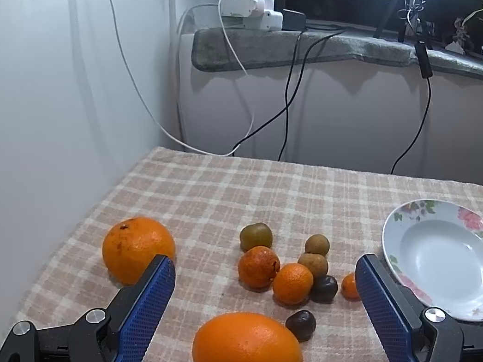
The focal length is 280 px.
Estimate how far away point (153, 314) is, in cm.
8.9
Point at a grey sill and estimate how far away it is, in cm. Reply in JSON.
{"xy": [259, 49], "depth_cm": 49.2}
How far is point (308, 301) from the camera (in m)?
0.243
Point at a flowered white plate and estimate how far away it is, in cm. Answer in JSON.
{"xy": [441, 249], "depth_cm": 28.4}
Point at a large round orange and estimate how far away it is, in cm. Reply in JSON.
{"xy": [246, 355], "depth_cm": 14.7}
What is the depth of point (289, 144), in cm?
60.0
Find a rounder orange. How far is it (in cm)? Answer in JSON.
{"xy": [292, 282], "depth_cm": 22.8}
